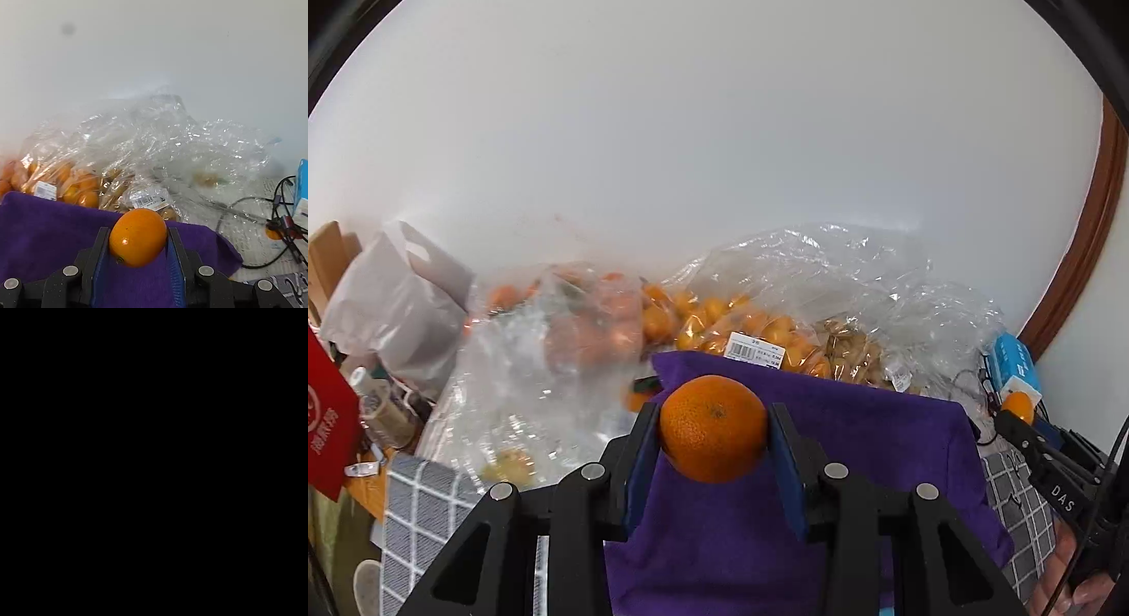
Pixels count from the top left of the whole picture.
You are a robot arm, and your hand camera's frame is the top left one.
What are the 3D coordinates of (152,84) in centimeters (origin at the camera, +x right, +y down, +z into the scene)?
(0.0, -11.7, 31.9)

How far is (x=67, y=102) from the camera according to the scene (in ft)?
1.10

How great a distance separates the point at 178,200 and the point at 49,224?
0.649 feet

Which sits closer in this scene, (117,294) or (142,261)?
(142,261)

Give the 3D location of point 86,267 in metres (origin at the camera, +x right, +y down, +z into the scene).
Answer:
(-0.028, 0.047, 0.070)

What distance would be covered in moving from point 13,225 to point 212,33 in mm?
440

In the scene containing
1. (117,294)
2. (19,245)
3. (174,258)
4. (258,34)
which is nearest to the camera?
(174,258)

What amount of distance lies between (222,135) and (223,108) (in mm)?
86

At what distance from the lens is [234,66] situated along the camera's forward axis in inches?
11.55

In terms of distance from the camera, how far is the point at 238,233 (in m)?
0.26

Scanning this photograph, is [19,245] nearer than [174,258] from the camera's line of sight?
No

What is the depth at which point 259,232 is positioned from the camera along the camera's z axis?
255 millimetres

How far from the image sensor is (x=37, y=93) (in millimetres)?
325

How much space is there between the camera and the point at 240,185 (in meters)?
0.30

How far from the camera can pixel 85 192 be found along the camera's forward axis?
301 mm

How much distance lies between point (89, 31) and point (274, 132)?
0.38m

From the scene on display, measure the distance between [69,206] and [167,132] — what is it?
0.18 meters

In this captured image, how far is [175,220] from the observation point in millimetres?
255

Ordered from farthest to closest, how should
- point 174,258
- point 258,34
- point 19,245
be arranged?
point 258,34
point 19,245
point 174,258

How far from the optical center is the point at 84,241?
245 millimetres

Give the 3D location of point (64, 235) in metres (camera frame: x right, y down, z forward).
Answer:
(-0.129, 0.115, 0.249)

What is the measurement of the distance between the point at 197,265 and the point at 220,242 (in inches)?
6.77

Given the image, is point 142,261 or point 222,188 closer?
point 142,261
